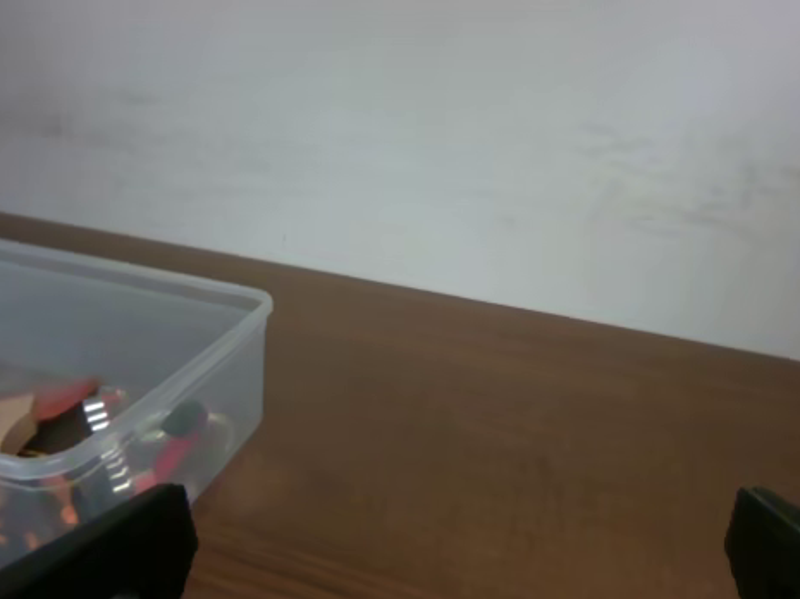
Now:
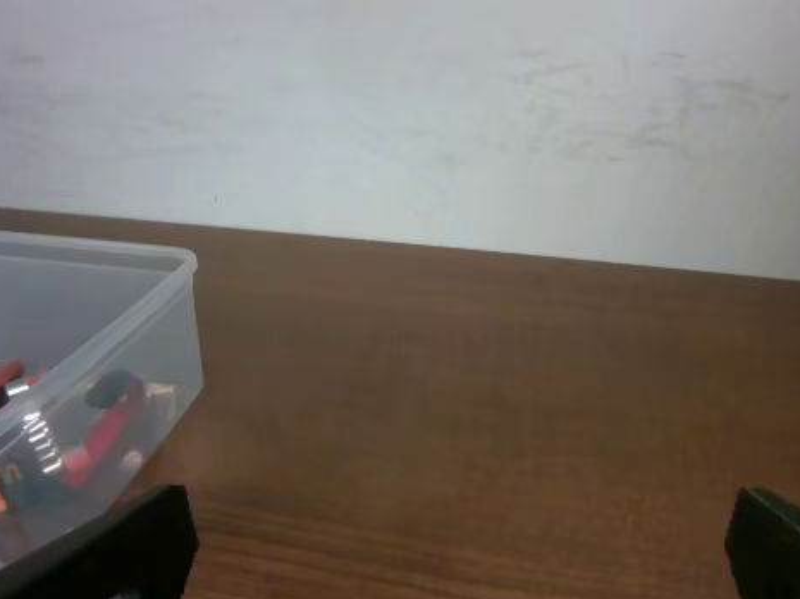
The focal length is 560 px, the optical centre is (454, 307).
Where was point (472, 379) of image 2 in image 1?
[517, 442]
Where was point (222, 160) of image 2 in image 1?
[294, 204]
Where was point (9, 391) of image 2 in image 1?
[86, 407]
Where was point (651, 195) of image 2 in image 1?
[706, 273]
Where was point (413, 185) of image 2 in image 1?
[472, 242]
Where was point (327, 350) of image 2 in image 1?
[378, 397]
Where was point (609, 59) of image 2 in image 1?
[675, 140]
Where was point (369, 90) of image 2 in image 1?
[439, 150]
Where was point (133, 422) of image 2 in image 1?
[194, 450]
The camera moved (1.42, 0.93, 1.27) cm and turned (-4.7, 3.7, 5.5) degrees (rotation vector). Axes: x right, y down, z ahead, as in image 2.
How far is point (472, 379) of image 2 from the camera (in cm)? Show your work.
Match in image 1: (517, 442)
Lens distortion: small
Corrected for the turn = (517, 442) rotated by (4.7, -3.7, -5.5) degrees = (490, 389)
Parallax in x = 490 - 472 = 18 px
Pixels from centre = 490 - 454 = 36 px
Depth = (focal length × move right - pixels from centre × move ahead) / parallax = (560 × 1.42 - 36 × 1.27) / 18 = (795.2 - 45.72) / 18 = 749.48 / 18 = 41.6 cm
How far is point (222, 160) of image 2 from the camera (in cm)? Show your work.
Match in image 1: (294, 204)
Lens distortion: small
Corrected for the turn = (294, 204) rotated by (4.7, -3.7, -5.5) degrees = (239, 171)
Parallax in x = 239 - 222 = 17 px
Pixels from centre = 239 - 454 = -215 px
Depth = (focal length × move right - pixels from centre × move ahead) / parallax = (560 × 1.42 - (-215) × 1.27) / 17 = (795.2 - (-273.05)) / 17 = 1068.25 / 17 = 62.8 cm
